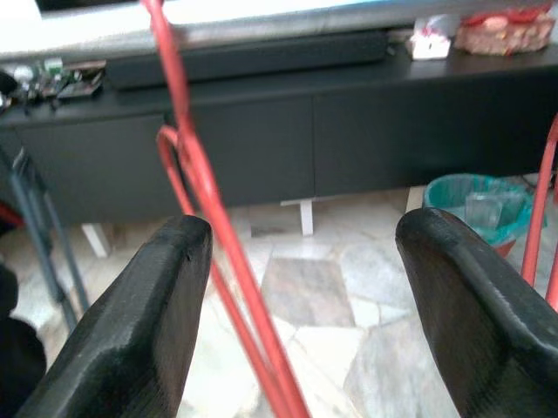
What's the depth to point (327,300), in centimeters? 101.4cm
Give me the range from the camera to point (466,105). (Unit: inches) 35.8in
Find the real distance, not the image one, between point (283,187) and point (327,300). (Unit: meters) 0.348m
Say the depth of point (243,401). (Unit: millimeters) 817mm
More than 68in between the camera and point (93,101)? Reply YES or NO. NO
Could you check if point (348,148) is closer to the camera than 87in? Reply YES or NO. YES
